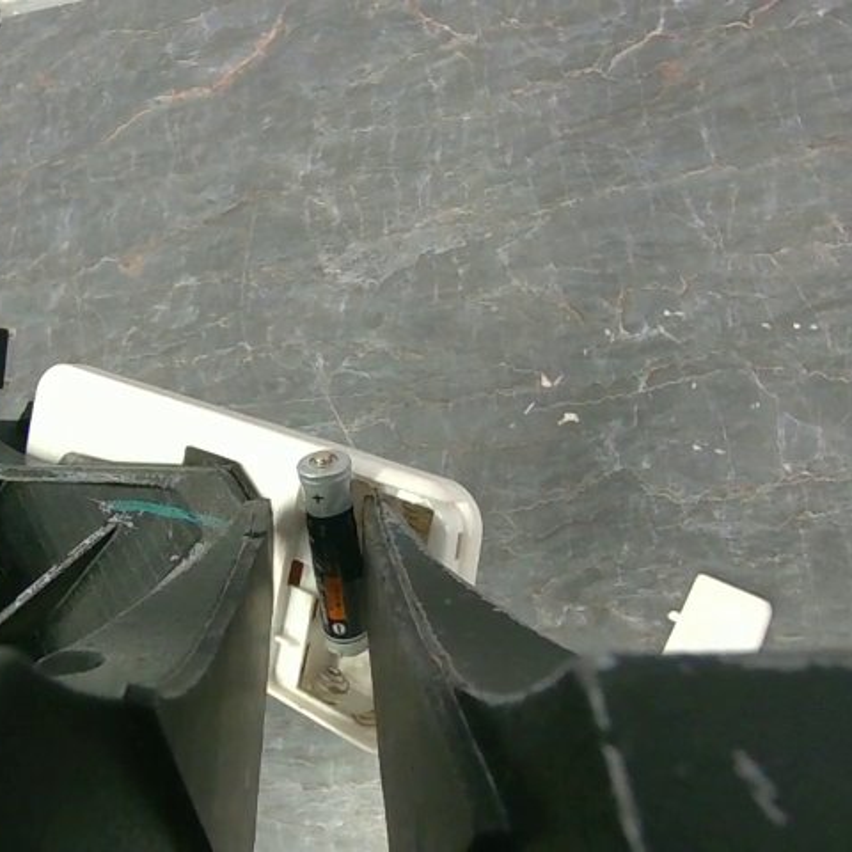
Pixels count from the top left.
Straight-line range from the fingertips to the small dark cylindrical battery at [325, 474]: 1.1 cm.
